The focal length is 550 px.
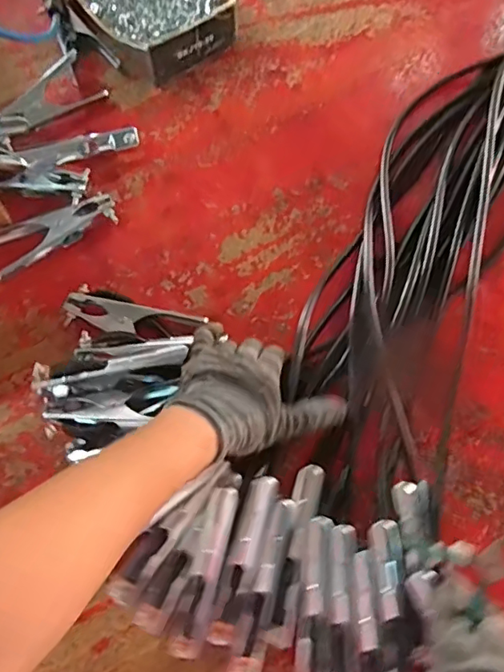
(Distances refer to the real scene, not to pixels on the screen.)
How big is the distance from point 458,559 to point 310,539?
4.25 inches

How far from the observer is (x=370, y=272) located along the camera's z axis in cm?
53.5

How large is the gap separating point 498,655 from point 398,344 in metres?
0.250

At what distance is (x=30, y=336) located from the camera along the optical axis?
0.532 metres

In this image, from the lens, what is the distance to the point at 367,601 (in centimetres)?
42.3

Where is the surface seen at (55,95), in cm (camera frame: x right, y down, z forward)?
(-22.4, -27.4, 62.2)

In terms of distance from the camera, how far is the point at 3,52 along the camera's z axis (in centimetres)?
63.2

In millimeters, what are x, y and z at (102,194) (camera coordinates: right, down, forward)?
(-154, -147, 567)

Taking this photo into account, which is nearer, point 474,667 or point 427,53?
point 474,667

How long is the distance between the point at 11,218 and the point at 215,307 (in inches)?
8.69

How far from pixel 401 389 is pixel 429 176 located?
24.1cm

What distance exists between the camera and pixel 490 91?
0.617 metres

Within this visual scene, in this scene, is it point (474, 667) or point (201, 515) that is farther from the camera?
point (201, 515)

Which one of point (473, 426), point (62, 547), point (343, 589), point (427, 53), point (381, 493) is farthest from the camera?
point (427, 53)

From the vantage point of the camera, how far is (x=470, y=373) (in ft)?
1.766

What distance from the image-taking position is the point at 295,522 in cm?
43.6

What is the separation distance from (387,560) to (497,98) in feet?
1.626

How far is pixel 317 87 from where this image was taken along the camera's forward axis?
64.3 cm

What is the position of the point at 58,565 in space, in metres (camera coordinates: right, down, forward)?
(-0.104, 0.123, 0.295)

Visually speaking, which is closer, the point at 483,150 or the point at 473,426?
the point at 473,426

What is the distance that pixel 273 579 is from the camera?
42.4 cm

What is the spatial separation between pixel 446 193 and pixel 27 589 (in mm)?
516

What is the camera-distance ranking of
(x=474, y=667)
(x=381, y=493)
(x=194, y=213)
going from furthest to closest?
(x=194, y=213) > (x=381, y=493) > (x=474, y=667)
